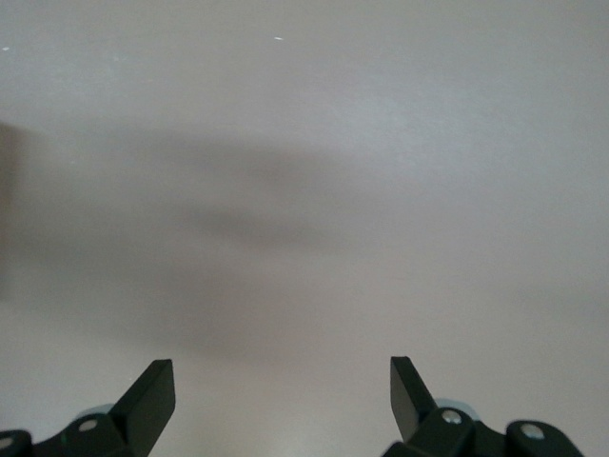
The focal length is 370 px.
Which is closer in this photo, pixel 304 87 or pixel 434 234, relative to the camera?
pixel 304 87

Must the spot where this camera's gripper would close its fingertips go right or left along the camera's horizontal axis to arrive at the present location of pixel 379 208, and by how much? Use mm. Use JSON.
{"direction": "right", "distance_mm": 102}

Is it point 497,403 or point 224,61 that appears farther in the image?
point 497,403

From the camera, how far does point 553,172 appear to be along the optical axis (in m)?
0.438

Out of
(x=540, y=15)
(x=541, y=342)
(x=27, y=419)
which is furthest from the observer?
(x=27, y=419)

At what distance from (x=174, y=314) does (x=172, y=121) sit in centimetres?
26.3

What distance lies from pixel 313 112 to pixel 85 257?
37.1 cm

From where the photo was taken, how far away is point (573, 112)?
0.422 metres

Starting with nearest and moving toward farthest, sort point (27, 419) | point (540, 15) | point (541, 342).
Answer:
1. point (540, 15)
2. point (541, 342)
3. point (27, 419)

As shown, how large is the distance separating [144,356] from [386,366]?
352mm

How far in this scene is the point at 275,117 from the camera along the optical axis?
17.65 inches

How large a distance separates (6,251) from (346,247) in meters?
0.479

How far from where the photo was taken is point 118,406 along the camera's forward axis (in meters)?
0.115

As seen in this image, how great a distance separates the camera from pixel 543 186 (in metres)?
0.443

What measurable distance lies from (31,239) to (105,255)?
0.352 feet

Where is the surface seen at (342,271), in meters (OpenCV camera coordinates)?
(0.046, 0.055, 0.487)

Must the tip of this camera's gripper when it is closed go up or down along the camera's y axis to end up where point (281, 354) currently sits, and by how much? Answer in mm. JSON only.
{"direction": "down", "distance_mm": 117}

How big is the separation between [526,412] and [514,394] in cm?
3.5

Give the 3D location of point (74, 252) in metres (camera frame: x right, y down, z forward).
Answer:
(-0.324, 0.032, 0.509)

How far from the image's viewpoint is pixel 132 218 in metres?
0.491

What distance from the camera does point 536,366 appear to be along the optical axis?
496mm

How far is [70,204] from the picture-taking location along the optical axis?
49.3 centimetres

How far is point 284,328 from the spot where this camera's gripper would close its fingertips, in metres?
0.357

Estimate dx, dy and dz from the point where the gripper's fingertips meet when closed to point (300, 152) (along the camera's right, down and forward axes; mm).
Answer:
(3, -155, 292)

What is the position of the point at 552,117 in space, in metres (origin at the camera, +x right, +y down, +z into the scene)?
(0.286, -0.131, 0.425)

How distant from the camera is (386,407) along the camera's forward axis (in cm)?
52.8

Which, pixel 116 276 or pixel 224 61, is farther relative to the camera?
pixel 116 276
